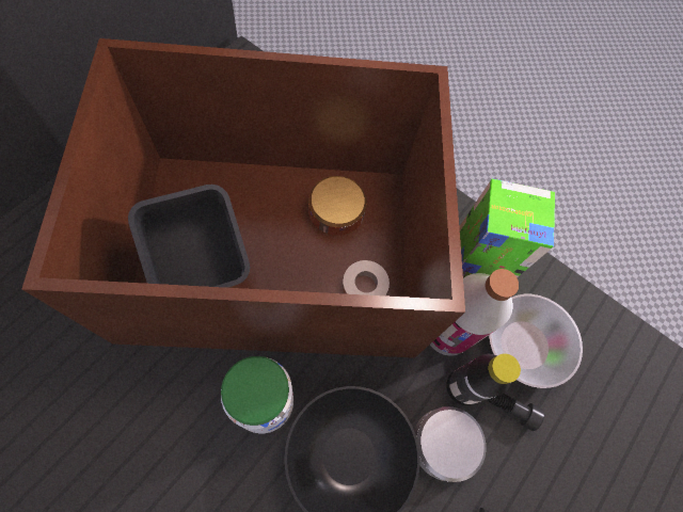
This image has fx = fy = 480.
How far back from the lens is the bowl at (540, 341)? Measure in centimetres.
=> 66.6cm
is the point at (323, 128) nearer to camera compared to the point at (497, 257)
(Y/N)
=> N
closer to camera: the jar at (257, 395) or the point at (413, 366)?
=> The jar at (257, 395)
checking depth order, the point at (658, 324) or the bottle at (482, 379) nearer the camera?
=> The bottle at (482, 379)
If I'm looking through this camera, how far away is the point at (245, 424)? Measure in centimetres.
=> 48.8cm
